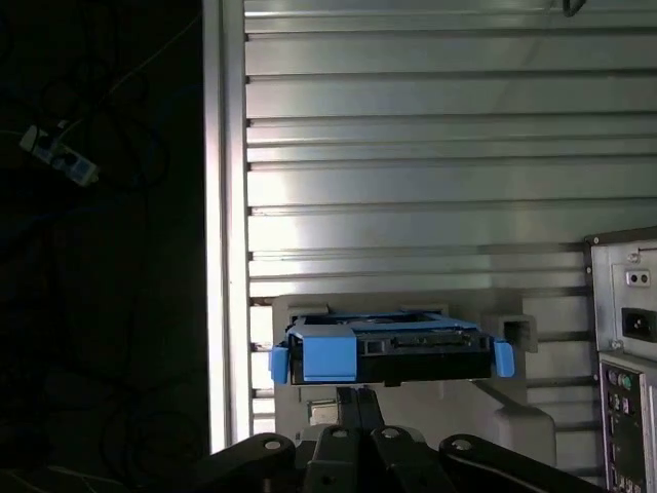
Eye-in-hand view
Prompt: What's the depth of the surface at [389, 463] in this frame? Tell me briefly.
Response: 9.3 cm, roughly.

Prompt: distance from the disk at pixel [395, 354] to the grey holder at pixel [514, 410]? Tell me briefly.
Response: ~7.9 cm

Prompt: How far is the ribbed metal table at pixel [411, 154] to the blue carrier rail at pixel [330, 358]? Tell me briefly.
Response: 22.8 cm

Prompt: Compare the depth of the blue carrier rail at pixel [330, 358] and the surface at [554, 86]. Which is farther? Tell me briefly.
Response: My answer is the surface at [554, 86].

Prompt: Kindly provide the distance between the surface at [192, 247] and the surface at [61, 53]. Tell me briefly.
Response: The distance is about 68.7 cm.

